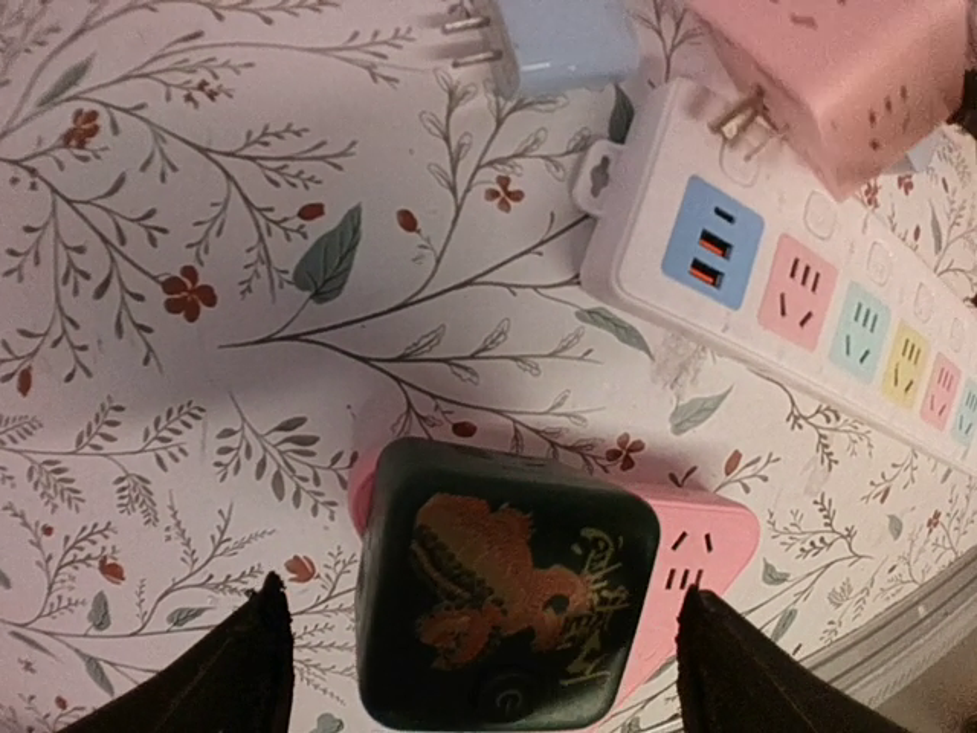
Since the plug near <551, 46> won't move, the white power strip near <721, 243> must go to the left in the image to meet it.
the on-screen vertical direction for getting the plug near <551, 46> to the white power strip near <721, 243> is down
